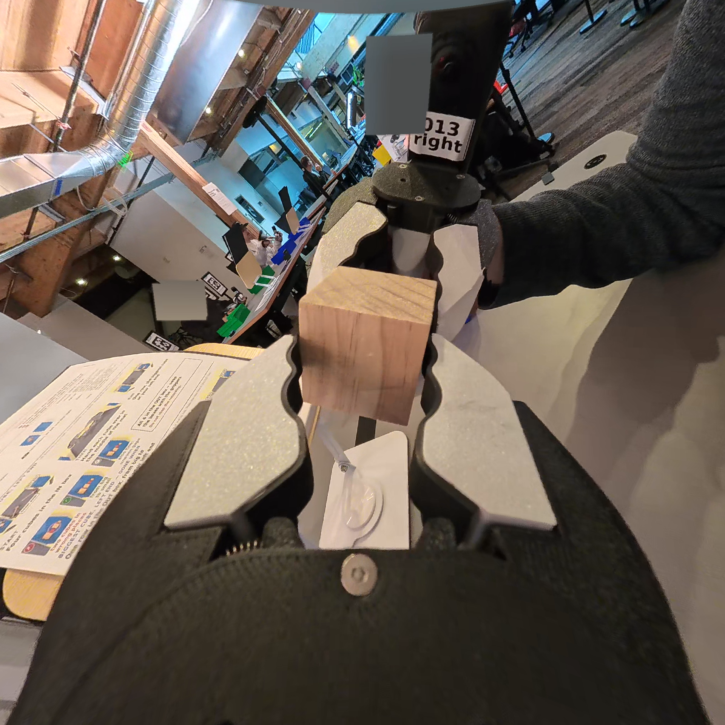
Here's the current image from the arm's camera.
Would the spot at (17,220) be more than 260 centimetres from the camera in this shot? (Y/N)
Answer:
Y
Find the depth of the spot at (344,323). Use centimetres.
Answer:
~11.6 centimetres
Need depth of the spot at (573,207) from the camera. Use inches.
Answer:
~11.0 inches
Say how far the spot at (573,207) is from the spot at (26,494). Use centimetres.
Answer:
~61.2 centimetres
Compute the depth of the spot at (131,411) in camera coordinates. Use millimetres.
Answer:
~390 millimetres
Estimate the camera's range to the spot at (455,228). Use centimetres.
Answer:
~18.2 centimetres
